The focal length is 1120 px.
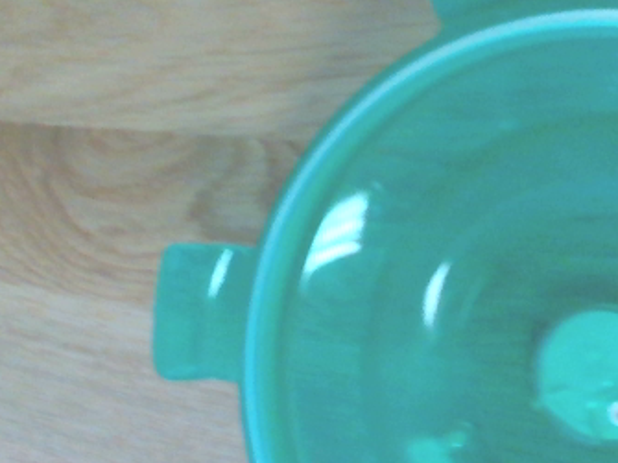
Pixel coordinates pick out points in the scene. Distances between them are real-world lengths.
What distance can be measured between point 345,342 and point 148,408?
3.15 inches

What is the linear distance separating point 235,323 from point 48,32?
4.77 inches

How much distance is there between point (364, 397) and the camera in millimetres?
275

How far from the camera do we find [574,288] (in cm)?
25.2

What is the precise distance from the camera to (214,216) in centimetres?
30.9

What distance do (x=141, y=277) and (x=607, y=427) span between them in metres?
0.142

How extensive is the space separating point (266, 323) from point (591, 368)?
0.252 feet

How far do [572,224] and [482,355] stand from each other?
0.039 metres

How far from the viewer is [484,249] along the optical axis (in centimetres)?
26.1

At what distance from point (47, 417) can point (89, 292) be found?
0.147ft

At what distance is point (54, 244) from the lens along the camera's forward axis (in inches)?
13.48

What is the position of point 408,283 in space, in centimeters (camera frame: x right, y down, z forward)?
(2.4, 1.3, 27.0)

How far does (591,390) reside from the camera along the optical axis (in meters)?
0.250

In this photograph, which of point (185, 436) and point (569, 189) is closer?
point (569, 189)

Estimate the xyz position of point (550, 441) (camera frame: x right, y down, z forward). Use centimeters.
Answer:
(5.6, 4.9, 25.8)

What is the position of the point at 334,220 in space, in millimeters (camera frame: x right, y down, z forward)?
(6, -3, 267)

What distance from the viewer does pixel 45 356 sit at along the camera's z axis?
0.348 meters

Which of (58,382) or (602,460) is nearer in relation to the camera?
(602,460)

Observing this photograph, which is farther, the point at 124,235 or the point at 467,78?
the point at 124,235

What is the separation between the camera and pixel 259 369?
10.64 inches

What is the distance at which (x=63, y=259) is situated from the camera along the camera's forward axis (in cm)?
34.1
